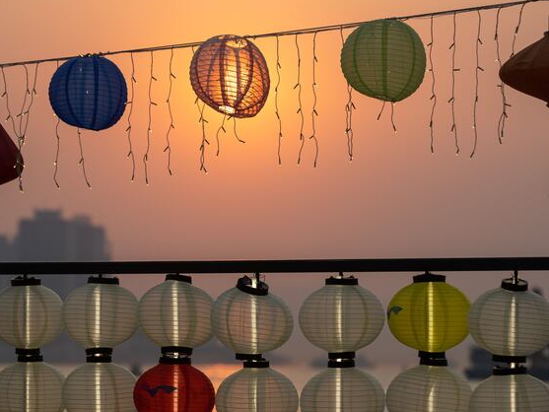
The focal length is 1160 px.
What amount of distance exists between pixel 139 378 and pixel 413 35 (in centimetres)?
254

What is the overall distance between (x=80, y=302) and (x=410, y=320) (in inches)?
50.6

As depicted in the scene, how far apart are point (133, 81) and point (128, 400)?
108 inches

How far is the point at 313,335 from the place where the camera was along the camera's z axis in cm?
423

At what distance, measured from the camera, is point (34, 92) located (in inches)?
281

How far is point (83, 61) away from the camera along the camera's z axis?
651 centimetres

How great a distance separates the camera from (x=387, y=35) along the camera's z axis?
5.89 meters

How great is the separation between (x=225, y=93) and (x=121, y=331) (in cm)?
197

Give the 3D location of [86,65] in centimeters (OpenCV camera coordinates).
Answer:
(-106, -79, 650)

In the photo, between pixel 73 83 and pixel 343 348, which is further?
pixel 73 83

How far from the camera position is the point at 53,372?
182 inches

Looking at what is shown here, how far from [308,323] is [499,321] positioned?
0.69 meters

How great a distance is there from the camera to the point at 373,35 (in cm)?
591

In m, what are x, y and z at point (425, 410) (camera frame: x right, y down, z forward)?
(0.53, 0.72, 4.07)

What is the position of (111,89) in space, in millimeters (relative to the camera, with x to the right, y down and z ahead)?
(-924, -664, 6540)

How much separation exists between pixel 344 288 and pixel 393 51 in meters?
2.00

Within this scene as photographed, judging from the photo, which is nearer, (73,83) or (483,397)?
(483,397)

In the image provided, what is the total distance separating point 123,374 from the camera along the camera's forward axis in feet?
14.7

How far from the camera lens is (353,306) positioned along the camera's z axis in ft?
13.8

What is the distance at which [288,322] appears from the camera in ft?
14.1

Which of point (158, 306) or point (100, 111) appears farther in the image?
point (100, 111)
